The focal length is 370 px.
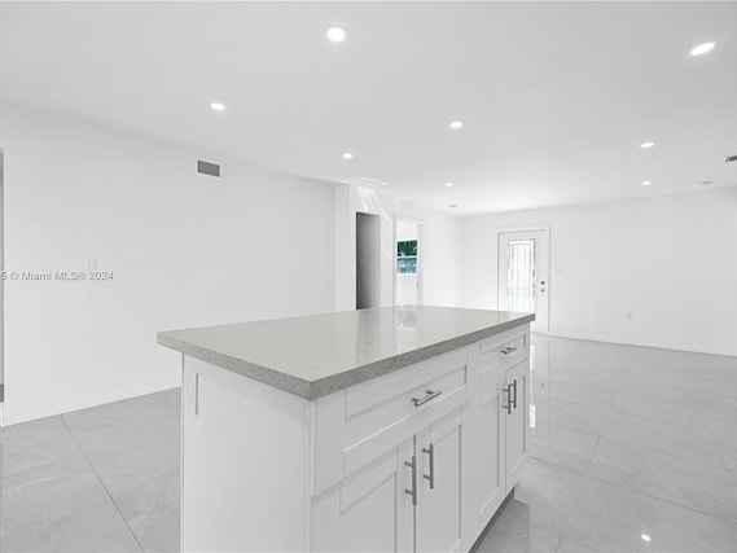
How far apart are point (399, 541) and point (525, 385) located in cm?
122

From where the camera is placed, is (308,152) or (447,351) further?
(308,152)

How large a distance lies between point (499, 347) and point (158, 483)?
6.48 ft

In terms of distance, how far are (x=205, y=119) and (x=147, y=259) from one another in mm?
1468

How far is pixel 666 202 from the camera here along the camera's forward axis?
5.95 m

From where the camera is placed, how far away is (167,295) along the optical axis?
145 inches

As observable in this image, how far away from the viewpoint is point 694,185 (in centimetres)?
538

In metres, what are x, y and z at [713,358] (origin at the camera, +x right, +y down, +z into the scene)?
(4.82, 1.14, 5.24)

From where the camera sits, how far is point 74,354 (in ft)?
10.3

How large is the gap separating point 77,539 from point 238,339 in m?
1.30

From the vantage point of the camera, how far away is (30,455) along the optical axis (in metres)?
2.35

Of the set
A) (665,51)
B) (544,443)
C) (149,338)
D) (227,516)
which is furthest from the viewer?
(149,338)

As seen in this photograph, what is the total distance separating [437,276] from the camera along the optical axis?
7.44 m

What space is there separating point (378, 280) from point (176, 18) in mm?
4559

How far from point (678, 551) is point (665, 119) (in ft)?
10.4

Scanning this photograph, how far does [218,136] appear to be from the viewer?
349cm

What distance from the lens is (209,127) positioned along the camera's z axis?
3.27 metres

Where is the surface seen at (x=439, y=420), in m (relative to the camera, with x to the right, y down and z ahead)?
(0.24, 0.49, 1.25)

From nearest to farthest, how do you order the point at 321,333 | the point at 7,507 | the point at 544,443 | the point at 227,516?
the point at 227,516 < the point at 321,333 < the point at 7,507 < the point at 544,443

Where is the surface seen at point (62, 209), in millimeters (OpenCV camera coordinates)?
(-2601, -572, 3076)

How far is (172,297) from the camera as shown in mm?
3722

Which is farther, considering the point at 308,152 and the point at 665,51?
the point at 308,152
